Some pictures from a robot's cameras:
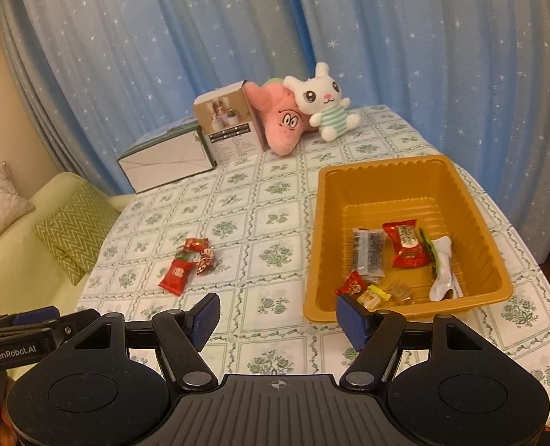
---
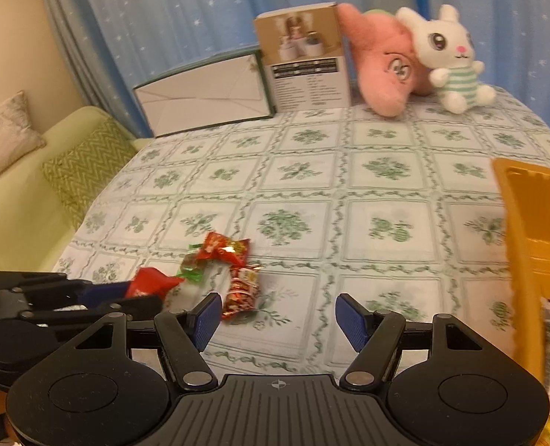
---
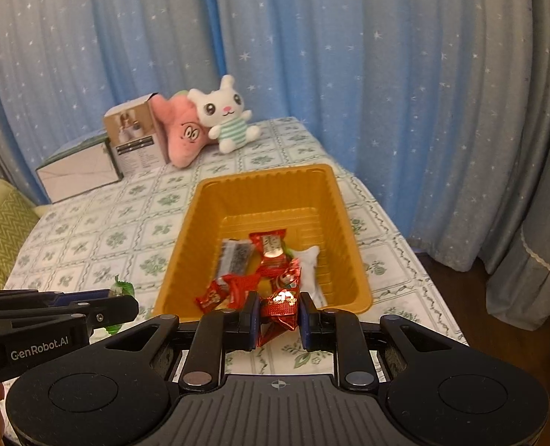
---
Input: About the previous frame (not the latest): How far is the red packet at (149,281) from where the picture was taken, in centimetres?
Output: 20.5
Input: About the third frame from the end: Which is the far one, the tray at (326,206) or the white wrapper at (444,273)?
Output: tray
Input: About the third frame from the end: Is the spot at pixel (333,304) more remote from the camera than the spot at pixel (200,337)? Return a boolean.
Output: True
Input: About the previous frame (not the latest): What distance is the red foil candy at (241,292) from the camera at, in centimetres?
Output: 20.8
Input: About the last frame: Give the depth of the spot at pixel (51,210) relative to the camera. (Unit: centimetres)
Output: 63.0
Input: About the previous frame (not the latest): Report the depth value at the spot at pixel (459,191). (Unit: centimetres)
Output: 24.3
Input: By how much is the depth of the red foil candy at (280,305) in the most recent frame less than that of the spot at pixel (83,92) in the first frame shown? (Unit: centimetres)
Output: 90.5
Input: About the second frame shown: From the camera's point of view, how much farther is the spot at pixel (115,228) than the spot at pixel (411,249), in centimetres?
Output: 13.3
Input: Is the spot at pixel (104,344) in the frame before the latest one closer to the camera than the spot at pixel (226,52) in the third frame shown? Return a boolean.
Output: True
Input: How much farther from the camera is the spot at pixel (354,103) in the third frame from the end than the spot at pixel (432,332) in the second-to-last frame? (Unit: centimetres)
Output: 71.7
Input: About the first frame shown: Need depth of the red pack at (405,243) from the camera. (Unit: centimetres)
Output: 32.2
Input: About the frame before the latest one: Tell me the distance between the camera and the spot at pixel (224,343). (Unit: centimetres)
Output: 19.7
